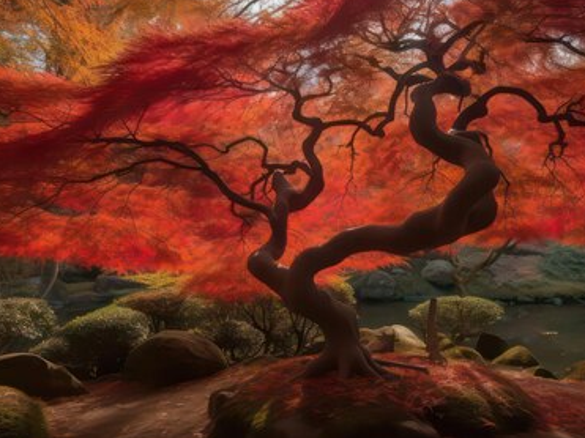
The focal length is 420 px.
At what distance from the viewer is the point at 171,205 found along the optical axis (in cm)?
664

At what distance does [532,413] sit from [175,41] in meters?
5.00

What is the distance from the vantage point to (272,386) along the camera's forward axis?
4504mm

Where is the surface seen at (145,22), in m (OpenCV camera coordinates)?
(-2.95, -4.01, 9.15)

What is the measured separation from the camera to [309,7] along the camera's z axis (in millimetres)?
3975

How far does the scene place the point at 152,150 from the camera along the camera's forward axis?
6.15 meters

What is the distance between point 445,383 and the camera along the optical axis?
4.02 meters

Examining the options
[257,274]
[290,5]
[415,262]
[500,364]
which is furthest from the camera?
[415,262]

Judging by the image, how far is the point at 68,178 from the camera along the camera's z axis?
5595 millimetres

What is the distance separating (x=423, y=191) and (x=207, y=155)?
3559 millimetres

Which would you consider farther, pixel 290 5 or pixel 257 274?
pixel 257 274

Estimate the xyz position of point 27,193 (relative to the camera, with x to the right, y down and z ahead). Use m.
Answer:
(-3.24, -0.31, 5.60)

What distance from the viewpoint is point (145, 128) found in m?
5.67

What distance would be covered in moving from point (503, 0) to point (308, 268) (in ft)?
10.5

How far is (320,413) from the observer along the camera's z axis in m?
3.59

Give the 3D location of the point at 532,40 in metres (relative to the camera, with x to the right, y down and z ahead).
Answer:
(2.43, -1.81, 4.12)

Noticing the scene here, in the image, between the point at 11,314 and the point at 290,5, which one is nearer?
the point at 290,5

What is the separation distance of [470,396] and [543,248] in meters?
25.9

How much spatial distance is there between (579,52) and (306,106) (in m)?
3.45

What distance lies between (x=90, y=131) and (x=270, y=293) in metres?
4.46

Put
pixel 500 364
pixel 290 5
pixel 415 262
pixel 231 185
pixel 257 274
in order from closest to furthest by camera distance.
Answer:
pixel 290 5
pixel 257 274
pixel 231 185
pixel 500 364
pixel 415 262

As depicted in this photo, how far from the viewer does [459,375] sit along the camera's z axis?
169 inches

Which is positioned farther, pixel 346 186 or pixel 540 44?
pixel 346 186
